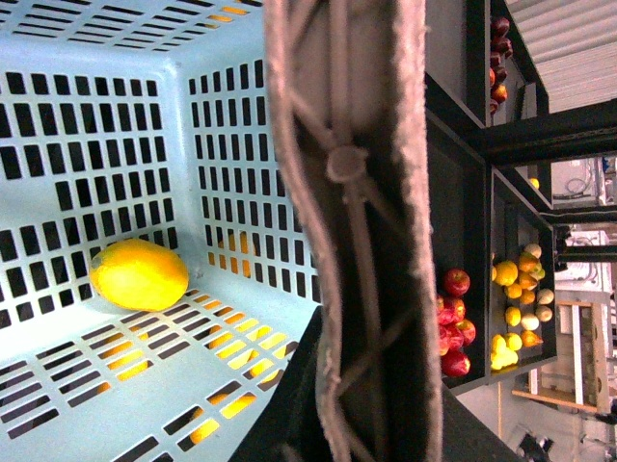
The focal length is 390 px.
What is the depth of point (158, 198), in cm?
32.9
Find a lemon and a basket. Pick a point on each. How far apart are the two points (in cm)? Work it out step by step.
Lemon: at (138, 274), depth ~ 28.6 cm
Basket: at (97, 126), depth ~ 28.4 cm
Difference across the image ~ 11.4 cm
Depth difference = 28.6 - 28.4 = 0.2 cm
Total distance = sqrt(difference across the image**2 + depth difference**2) = sqrt(11.4**2 + 0.2**2) = 11.4 cm
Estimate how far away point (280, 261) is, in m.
0.303
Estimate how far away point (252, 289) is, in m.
0.330
